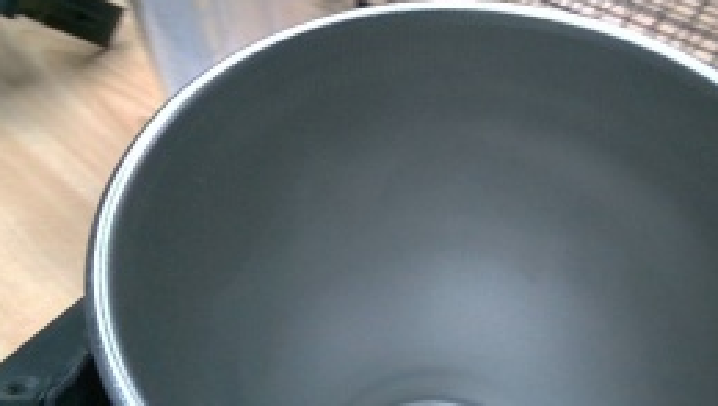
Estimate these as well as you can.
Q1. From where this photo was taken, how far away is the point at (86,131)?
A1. Approximately 29.4 cm.

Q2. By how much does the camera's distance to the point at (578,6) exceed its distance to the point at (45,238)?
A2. My estimate is 10.5 cm.

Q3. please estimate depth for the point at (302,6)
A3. I'd estimate 18.3 cm.

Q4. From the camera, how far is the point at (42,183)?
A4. Its depth is about 27.1 cm.

